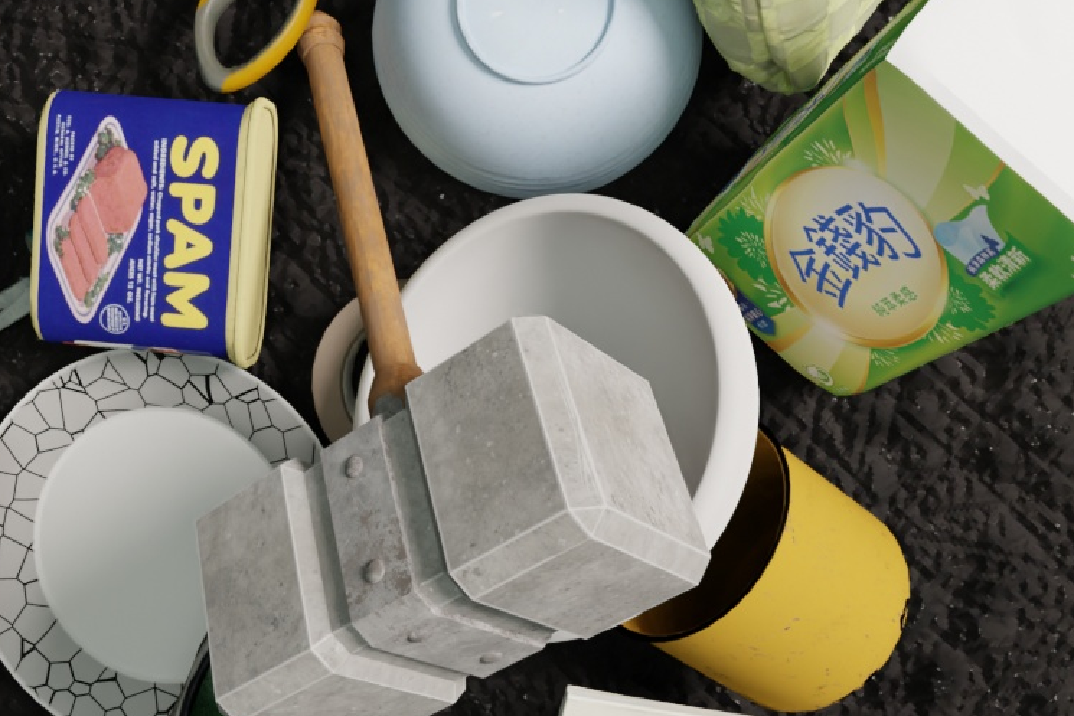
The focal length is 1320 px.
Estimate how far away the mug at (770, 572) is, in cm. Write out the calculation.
Edges: (853, 499), (721, 685)
Real size ≈ 9.6 cm
Size in the image = √((853 - 721)² + (685 - 499)²) = 228 px
Distance from the camera = focal length × real size / size in the image = 1320 × 9.6 / 228 = 55.6 cm
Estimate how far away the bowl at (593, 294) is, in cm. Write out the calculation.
Edges: (413, 274), (746, 485)
Real size ≈ 15.9 cm
Size in the image = √((746 - 413)² + (485 - 274)²) = 394 px
Distance from the camera = focal length × real size / size in the image = 1320 × 15.9 / 394 = 53.3 cm
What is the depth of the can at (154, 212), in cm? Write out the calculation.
Edges: (154, 97), (154, 349)
Real size ≈ 11.0 cm
Size in the image = 349 - 97 = 252 px
Distance from the camera = focal length × real size / size in the image = 1320 × 11.0 / 252 = 57.6 cm
